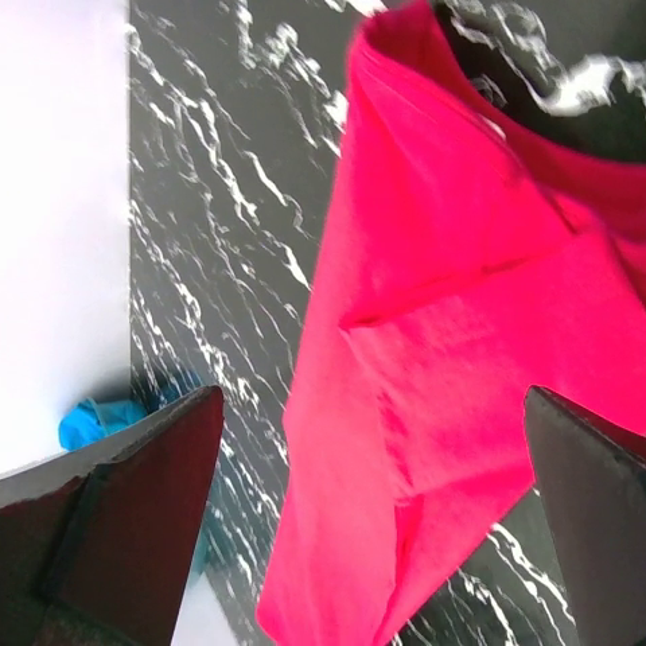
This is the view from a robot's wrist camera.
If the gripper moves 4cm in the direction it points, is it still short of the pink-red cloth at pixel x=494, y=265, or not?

Yes

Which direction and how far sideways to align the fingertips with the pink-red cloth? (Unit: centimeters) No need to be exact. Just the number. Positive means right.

5

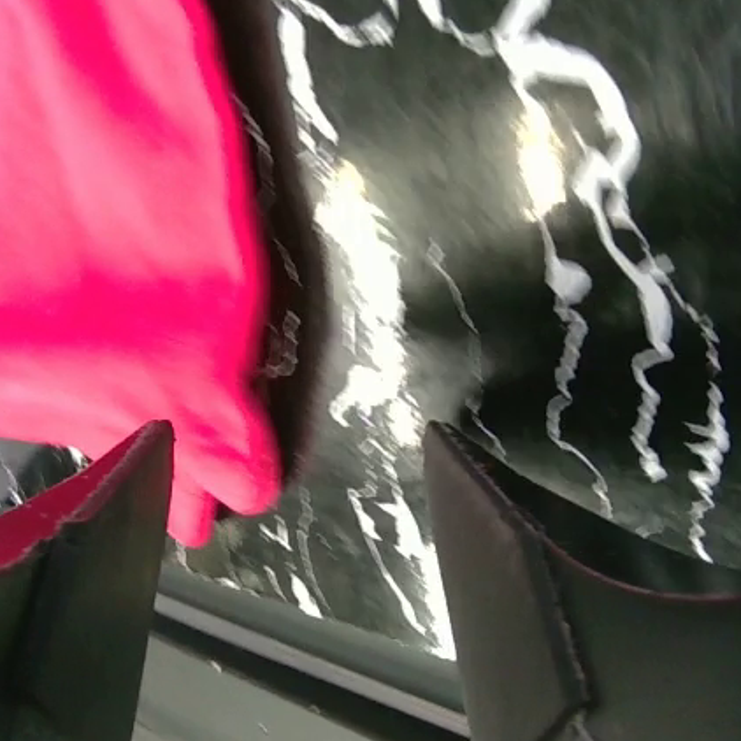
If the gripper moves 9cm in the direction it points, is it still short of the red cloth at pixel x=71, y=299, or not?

No

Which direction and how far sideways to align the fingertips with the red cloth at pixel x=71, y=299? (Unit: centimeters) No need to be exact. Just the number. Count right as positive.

-6

